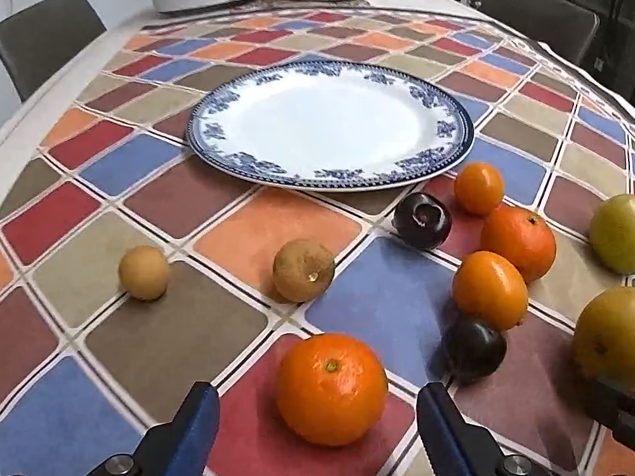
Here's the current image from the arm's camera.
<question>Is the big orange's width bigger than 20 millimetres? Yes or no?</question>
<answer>yes</answer>
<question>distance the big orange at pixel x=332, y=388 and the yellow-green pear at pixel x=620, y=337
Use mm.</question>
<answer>119 millimetres</answer>
